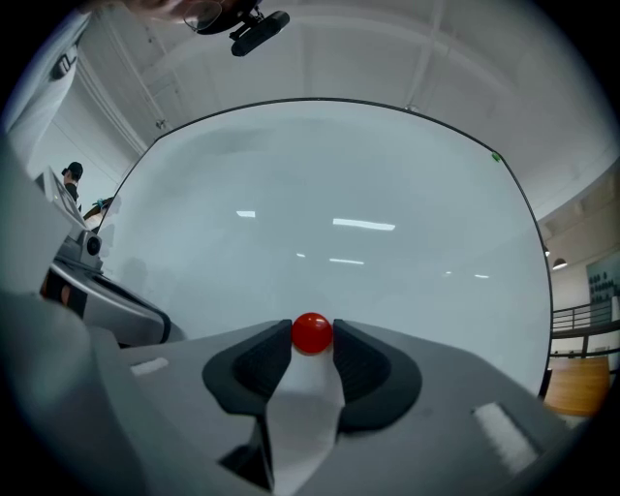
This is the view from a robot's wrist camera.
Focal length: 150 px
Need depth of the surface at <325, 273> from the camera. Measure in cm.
13.5 centimetres, roughly.
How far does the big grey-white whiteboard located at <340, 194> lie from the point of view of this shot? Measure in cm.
16.8 centimetres from the camera.
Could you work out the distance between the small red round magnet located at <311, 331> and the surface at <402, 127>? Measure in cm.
~40.4 centimetres
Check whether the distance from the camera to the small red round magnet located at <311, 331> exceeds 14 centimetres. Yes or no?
No
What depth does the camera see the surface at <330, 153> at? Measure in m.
0.198 metres from the camera.
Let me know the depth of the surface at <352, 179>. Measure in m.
Its depth is about 0.177 metres.
